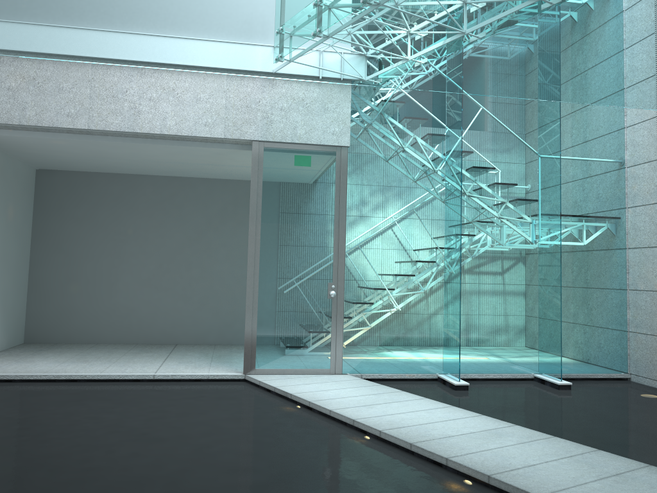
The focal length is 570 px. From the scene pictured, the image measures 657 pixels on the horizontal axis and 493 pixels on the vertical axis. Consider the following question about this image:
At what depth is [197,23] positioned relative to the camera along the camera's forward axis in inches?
77.7

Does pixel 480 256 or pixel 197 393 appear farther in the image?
pixel 480 256

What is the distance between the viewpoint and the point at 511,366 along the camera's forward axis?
209 inches

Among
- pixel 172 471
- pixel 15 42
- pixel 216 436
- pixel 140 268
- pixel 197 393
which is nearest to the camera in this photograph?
pixel 15 42

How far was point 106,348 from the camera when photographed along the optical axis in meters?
6.19

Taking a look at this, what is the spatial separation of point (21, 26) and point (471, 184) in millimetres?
4237

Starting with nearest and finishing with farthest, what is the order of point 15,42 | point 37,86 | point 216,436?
point 15,42 < point 216,436 < point 37,86

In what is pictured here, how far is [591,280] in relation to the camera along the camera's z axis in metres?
5.51

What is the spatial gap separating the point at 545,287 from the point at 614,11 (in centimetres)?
346

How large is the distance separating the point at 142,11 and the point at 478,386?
4.17m

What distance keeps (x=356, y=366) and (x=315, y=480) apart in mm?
2476

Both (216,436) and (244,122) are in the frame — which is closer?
(216,436)

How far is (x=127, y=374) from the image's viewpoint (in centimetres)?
474

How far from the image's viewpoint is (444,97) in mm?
5400

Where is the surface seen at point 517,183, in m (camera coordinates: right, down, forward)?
(1.81, -0.42, 5.46)

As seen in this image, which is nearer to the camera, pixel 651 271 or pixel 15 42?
pixel 15 42

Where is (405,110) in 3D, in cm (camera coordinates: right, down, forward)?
(72, -109, 533)

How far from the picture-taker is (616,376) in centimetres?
545

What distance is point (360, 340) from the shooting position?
16.7ft

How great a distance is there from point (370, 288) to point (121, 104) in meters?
2.70

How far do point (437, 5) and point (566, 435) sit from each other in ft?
8.93

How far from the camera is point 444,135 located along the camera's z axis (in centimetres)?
537

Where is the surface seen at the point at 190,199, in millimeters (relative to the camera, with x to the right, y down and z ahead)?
(-1673, -324, 6882)
